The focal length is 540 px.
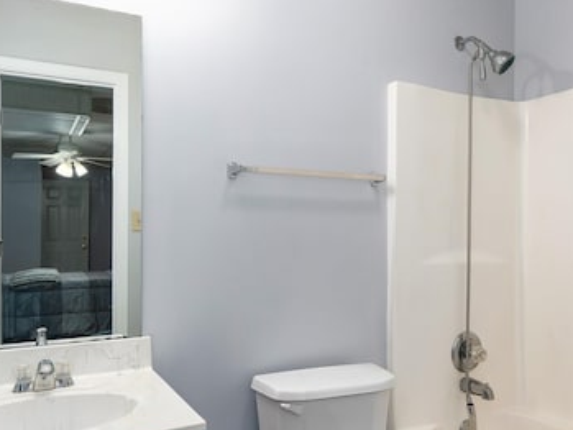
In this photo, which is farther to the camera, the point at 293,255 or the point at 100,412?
the point at 293,255

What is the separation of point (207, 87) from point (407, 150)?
866 millimetres

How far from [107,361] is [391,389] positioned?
1073 mm

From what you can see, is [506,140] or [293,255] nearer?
[293,255]

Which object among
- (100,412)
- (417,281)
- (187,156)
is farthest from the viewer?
(417,281)

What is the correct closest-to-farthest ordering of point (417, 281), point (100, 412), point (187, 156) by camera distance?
point (100, 412) → point (187, 156) → point (417, 281)

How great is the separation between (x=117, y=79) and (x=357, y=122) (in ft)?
3.04

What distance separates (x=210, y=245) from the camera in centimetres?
186

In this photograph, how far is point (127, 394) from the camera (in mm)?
1489

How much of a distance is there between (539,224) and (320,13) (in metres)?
1.35

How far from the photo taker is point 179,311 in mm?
1794

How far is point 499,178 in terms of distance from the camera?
2470mm

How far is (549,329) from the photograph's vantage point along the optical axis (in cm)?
235

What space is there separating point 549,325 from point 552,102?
1.00 m

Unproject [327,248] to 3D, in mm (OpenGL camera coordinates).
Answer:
(160, -134, -2078)

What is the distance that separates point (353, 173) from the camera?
6.97ft

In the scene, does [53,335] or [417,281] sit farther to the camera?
[417,281]

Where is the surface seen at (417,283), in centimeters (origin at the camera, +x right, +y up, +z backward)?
(55, -29, -223)

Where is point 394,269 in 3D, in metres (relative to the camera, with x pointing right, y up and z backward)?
(0.45, -0.23, -2.19)

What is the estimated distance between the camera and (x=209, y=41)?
6.18ft

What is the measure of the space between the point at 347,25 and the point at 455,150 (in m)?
0.71

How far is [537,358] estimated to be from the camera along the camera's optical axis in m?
2.38

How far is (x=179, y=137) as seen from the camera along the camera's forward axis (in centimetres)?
182
